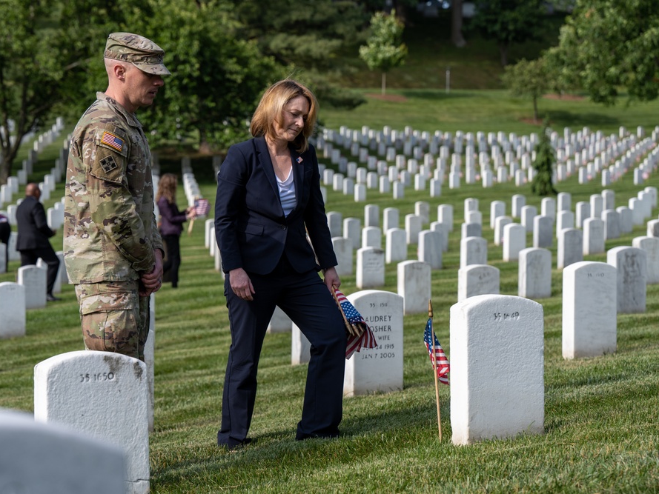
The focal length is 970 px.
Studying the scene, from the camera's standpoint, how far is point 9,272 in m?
19.6

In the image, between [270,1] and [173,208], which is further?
[270,1]

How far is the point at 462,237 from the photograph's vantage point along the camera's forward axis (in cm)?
1915

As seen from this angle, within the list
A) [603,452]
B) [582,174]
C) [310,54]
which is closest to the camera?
[603,452]

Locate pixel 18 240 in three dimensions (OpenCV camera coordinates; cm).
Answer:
(-498, -11, 1550)

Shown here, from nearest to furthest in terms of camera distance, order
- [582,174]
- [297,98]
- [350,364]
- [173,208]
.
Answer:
[297,98] < [350,364] < [173,208] < [582,174]

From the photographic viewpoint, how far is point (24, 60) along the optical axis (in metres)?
35.9

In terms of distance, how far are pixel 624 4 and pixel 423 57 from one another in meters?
40.3

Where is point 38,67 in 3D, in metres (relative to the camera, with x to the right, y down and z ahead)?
(-10.97, -6.77, 36.49)

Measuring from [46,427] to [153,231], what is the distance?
3149mm

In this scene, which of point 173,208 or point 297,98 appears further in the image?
point 173,208

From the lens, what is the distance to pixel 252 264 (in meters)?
5.62

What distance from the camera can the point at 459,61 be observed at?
78.6 meters

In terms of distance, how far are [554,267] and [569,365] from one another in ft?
31.1

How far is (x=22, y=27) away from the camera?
118ft

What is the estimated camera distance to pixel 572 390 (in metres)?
6.50

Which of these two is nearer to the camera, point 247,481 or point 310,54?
point 247,481

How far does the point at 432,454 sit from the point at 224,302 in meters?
10.3

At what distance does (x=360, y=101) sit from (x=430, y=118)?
450 inches

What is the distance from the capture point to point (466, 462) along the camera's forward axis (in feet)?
15.6

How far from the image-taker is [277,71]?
40.0 meters

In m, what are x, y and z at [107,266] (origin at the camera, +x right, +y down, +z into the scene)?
(-1.10, 0.10, 4.78)

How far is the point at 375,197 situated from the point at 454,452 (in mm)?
26791
